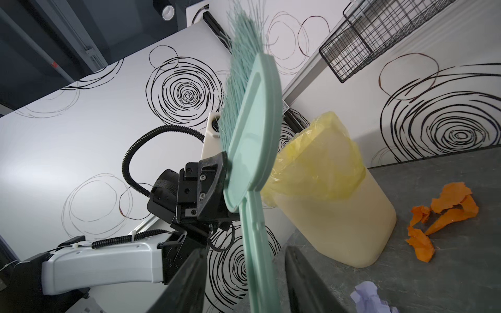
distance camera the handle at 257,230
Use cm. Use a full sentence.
The z-distance from the camera to the handle at 257,230 is 9.0 centimeters.
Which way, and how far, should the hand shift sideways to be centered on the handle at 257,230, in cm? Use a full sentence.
Centering the tool tip on the handle at 257,230 calls for a sideways translation of 0.8 centimeters to the right.
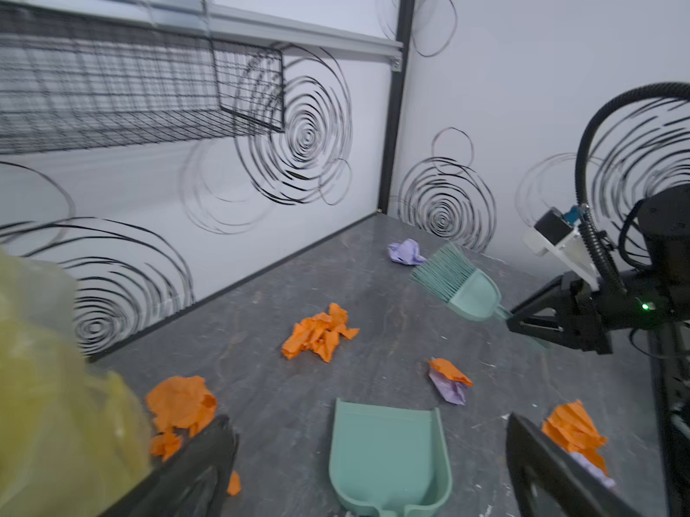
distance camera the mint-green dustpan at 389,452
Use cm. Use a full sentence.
The z-distance from the camera to the mint-green dustpan at 389,452 is 36.7 centimeters.
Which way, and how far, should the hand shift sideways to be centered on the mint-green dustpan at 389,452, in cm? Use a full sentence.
Centering the tool tip on the mint-green dustpan at 389,452 calls for a sideways translation of 2.7 centimeters to the right.
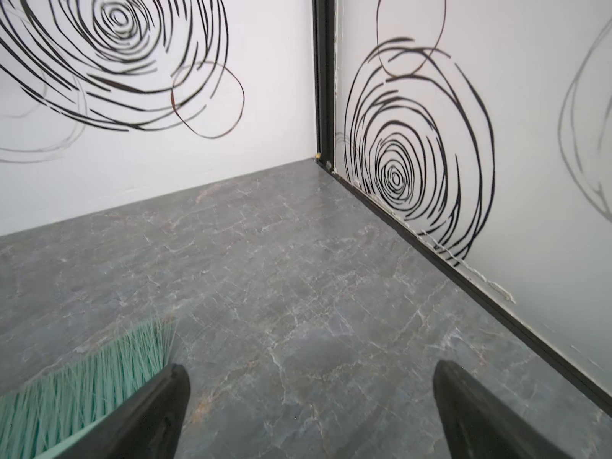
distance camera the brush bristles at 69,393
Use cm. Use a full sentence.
The z-distance from the camera to the brush bristles at 69,393 is 20.5 centimeters.
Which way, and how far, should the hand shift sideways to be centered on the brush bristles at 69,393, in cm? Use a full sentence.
Centering the tool tip on the brush bristles at 69,393 calls for a sideways translation of 19.0 centimeters to the left.
